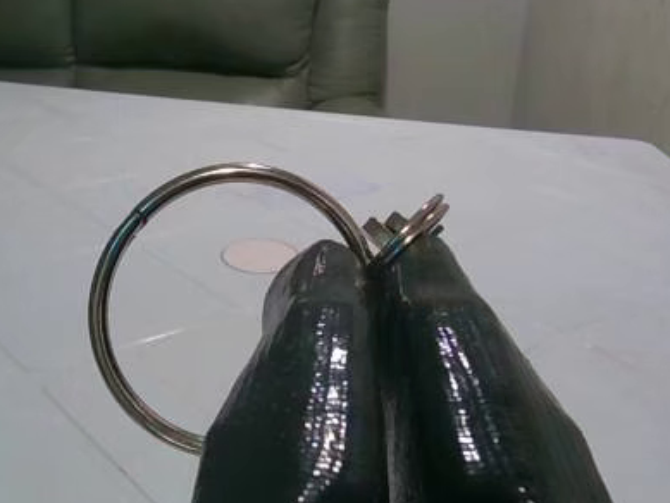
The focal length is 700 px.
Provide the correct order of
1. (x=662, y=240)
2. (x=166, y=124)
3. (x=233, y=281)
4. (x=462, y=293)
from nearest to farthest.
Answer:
(x=462, y=293)
(x=233, y=281)
(x=662, y=240)
(x=166, y=124)

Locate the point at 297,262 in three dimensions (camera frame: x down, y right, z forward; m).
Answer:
(0.001, -0.005, 0.096)

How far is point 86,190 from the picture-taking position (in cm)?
51.4

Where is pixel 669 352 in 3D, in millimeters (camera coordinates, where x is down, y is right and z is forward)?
(52, 172, 369)

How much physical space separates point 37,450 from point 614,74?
3.380 ft

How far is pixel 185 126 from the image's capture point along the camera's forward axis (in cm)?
77.6

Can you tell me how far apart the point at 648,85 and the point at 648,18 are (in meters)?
0.096

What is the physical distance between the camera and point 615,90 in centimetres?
106.3

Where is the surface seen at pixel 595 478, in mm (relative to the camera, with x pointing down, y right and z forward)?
(21, 24, 66)

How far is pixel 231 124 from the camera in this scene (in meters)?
0.787

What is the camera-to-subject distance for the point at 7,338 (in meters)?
0.331

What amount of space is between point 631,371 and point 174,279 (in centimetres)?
24.3

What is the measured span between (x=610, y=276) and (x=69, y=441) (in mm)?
334

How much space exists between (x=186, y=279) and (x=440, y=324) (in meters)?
0.337

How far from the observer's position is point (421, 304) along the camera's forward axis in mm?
76

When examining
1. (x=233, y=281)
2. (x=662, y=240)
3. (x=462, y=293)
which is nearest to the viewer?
(x=462, y=293)

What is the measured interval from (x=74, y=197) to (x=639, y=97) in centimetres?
80.0

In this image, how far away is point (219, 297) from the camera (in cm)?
38.2

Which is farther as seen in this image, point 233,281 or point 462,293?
point 233,281

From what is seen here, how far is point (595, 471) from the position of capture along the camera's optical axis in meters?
0.067

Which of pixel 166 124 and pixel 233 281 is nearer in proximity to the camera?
pixel 233 281

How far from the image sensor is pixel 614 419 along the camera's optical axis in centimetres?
31.3
